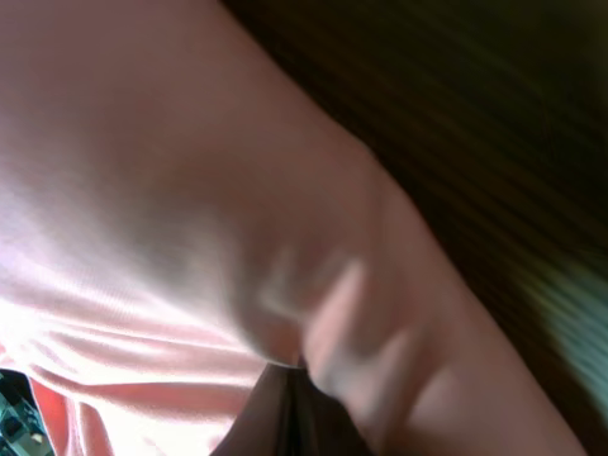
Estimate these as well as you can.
camera to point (233, 403) distance pls
(Unit: centimetres) Answer in a sentence.
From where the picture was taken, point (233, 403) is about 10.1 centimetres away.

Compute the depth of point (346, 180) in camera coordinates. (Unit: centimetres) Answer in a sentence.
Point (346, 180) is at a depth of 6.3 centimetres.

What's the depth to point (288, 400)? (Unit: centimetres) Answer in a sentence.
The distance between the lens and point (288, 400) is 7.0 centimetres.

Is point (155, 96) less than 10 centimetres away from where the picture was taken? (yes/no)
yes

Point (381, 278) to point (370, 280), how far? (Unit: centimetres) Answer in a sentence.
The Euclidean distance from point (381, 278) to point (370, 280) measures 0.2 centimetres.

What's the camera's distance to point (381, 278)? (Unit: centimetres) Answer in a sentence.
Point (381, 278) is at a depth of 6.4 centimetres.

Point (441, 91) is how far from the camera? (Unit: centimetres) Answer in a sentence.
The depth of point (441, 91) is 5.4 centimetres.

